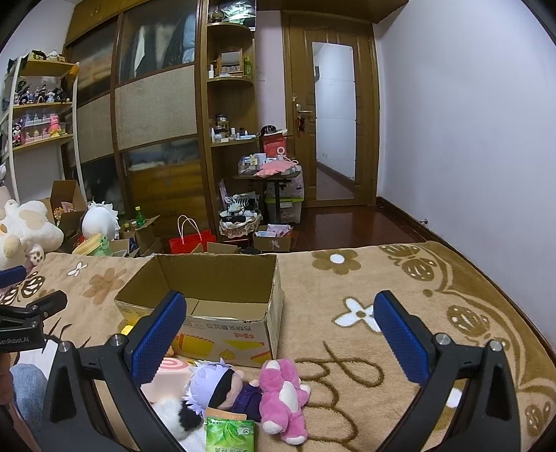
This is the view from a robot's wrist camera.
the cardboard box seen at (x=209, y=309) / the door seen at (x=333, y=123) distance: 1.97 m
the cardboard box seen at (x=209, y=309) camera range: 0.39 m
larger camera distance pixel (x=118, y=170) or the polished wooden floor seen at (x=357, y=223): The polished wooden floor seen at (x=357, y=223)
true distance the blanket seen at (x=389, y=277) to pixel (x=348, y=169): 1.83 m
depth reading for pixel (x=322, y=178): 2.10 m
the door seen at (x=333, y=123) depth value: 1.87 m
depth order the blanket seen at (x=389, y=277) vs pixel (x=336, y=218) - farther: Pixel (x=336, y=218)
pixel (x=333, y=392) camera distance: 0.22 m
